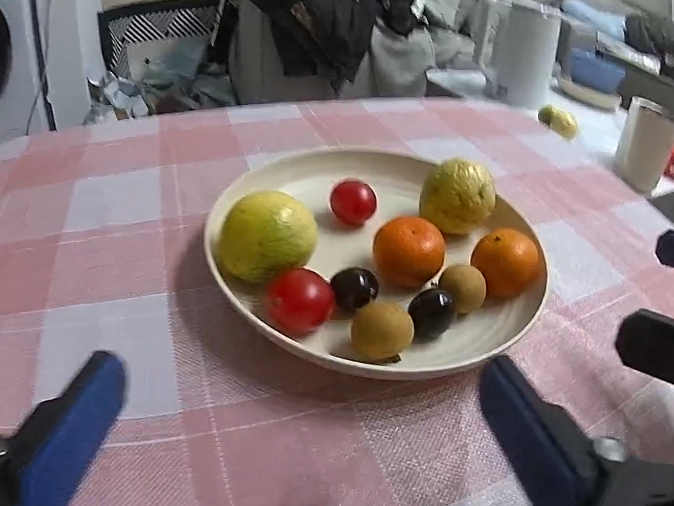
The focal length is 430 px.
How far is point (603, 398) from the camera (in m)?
0.172
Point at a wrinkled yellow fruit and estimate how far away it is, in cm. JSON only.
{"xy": [456, 196], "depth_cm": 25.0}
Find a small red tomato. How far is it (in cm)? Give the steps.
Pixel: (352, 202)
Opposite edges: (353, 178), (353, 229)
Size in the image = 229 − 178 = 51 px
True size ≈ 3.2 cm
Depth = focal length × true size / size in the image = 430 × 3.2 / 51 = 27.0 cm
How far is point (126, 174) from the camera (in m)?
0.335
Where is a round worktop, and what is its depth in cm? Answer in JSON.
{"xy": [46, 241], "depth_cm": 26.0}
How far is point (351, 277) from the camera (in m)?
0.209
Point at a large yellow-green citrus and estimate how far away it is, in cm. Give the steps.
Pixel: (268, 235)
Opposite edges: (249, 284), (284, 193)
Size in the image = √((284 − 249)² + (284 − 193)²) = 97 px
True size ≈ 4.9 cm
Depth = focal length × true size / size in the image = 430 × 4.9 / 97 = 21.7 cm
